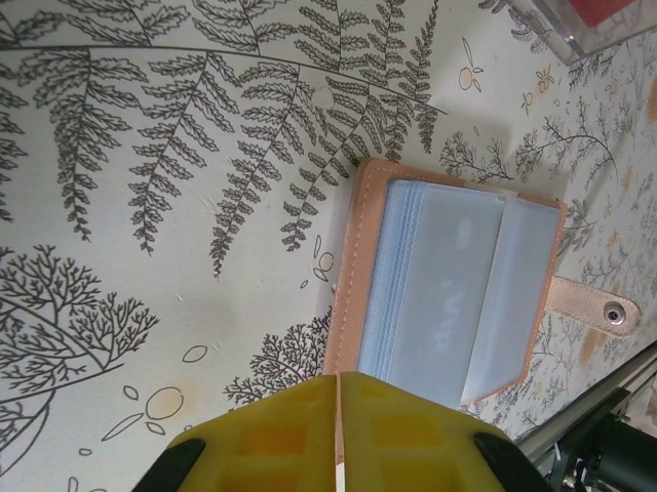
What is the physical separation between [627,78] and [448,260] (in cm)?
21.9

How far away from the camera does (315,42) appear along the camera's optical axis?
10.3 centimetres

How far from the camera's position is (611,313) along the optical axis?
208 millimetres

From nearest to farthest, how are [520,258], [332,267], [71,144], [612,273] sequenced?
[71,144], [332,267], [520,258], [612,273]

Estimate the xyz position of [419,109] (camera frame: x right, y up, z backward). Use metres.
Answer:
(0.029, 0.047, -0.135)

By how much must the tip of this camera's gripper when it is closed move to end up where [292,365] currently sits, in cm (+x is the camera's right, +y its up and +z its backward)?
(-1.4, -0.2, -3.0)

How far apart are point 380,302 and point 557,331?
0.211 metres

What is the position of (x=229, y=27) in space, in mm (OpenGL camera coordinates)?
(-23, 49, -88)

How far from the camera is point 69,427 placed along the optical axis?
0.086m

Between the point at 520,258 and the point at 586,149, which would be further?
the point at 586,149

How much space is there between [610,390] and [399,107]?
1.486ft

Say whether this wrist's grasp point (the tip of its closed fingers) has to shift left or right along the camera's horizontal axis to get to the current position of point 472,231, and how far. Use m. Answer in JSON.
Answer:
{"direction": "right", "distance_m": 0.051}

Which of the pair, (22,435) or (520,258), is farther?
(520,258)

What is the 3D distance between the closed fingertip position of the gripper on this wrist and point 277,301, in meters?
0.033

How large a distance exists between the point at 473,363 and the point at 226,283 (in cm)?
12.5

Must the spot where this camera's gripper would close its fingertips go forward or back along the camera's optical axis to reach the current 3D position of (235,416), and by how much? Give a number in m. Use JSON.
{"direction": "back", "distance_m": 0.023}

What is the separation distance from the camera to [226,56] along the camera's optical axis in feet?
0.294

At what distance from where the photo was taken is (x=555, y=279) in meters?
0.232

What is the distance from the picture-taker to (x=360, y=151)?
0.122m

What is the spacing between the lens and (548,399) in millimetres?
300

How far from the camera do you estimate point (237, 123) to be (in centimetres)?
9.5

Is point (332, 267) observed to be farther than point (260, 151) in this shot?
Yes

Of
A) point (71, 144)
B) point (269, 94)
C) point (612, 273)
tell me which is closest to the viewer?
point (71, 144)

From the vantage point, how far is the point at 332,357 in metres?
0.125

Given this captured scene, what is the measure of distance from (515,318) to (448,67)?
0.413 ft

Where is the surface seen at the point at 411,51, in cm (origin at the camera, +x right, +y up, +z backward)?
(2.5, 6.2, -12.6)

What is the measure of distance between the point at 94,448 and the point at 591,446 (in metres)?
0.446
